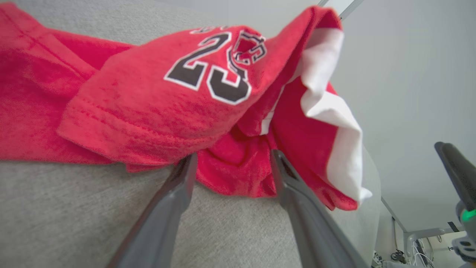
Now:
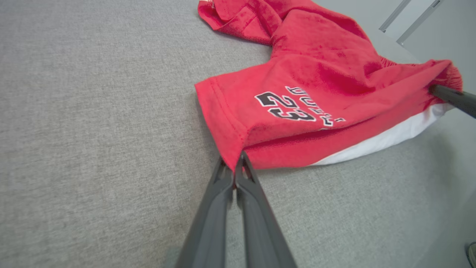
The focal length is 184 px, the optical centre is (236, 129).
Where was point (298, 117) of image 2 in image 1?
moved
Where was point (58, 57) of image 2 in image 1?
out of view
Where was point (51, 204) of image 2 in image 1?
out of view
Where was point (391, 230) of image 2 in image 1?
out of view
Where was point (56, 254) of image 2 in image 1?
out of view
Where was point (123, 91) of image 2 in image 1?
out of view
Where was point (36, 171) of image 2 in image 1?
out of view
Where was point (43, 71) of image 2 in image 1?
out of view
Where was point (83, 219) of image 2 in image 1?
out of view
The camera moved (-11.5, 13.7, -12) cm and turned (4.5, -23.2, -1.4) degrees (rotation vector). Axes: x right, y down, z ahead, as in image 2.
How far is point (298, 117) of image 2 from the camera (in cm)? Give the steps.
In image 1: it moved, so can't triangulate
Depth by eye ≈ 11.9 cm
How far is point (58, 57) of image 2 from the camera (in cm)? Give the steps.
In image 1: out of view, so can't triangulate
Depth by eye ≈ 14.4 cm
